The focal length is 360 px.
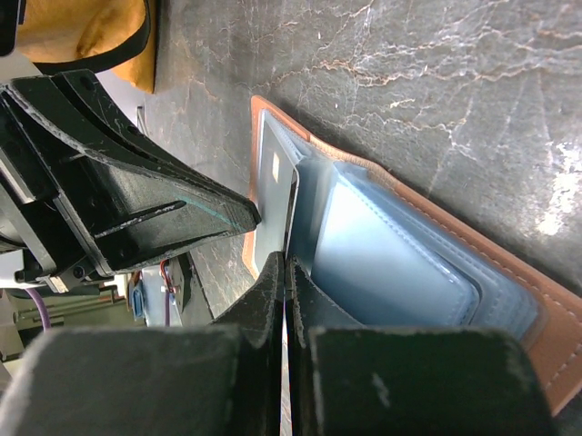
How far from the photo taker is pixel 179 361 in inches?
1.24

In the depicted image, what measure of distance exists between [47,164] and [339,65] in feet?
0.45

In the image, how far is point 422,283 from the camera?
83mm

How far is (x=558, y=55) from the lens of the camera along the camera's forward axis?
0.224 ft

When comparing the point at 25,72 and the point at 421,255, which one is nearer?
the point at 421,255

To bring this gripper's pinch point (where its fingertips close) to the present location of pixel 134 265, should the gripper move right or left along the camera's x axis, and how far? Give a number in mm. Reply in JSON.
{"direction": "left", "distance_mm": 78}

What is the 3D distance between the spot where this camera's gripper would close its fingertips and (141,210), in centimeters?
8.2

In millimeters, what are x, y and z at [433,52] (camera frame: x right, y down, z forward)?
(38, -44, 93)

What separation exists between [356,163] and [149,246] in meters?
0.13

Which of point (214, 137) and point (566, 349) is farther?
point (214, 137)

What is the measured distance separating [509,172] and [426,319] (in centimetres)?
3.8

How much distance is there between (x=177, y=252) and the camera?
7.20 inches

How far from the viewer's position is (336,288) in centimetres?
11.4

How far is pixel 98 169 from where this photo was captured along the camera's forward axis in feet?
0.57

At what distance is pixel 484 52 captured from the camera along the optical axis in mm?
81

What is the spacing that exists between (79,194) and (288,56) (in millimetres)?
119

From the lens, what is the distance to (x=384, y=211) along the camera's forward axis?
9.3 centimetres

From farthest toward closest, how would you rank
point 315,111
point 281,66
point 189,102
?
1. point 189,102
2. point 281,66
3. point 315,111

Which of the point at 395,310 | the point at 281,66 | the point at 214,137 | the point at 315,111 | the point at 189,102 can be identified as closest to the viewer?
the point at 395,310

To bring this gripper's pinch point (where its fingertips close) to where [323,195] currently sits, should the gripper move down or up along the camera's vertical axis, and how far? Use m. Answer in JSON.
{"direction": "up", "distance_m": 0.025}

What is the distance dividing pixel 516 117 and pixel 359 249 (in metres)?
0.05

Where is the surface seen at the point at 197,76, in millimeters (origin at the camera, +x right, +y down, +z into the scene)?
(-74, -115, 285)

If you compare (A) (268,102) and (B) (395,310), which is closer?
(B) (395,310)

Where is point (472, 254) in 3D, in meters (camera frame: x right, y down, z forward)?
(0.042, 0.008, 0.080)

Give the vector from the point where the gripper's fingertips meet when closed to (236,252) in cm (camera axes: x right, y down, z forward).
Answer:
(-3.4, 0.6, 9.7)

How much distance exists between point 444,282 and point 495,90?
0.147ft

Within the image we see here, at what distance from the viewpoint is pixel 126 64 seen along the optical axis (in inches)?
16.67
